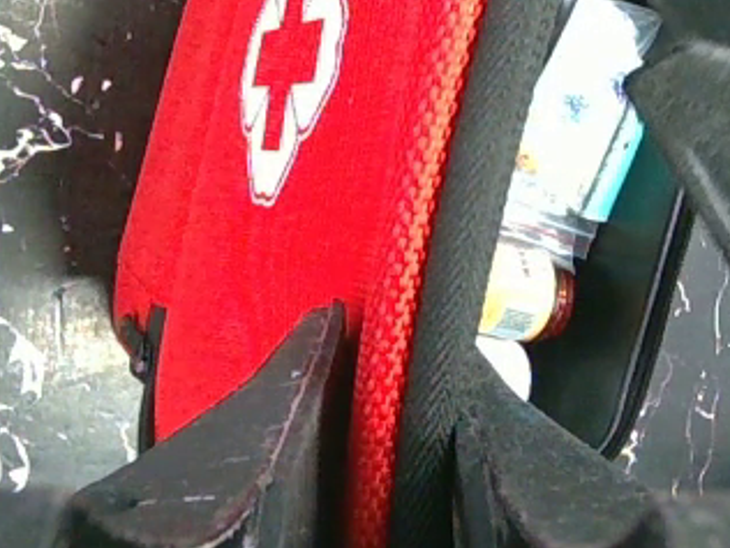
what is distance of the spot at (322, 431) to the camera 0.107 m.
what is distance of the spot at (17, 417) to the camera 0.389 m.
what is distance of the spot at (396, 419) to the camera 0.101 m.
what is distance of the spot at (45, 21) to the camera 0.362 m.
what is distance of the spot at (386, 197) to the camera 0.099 m.
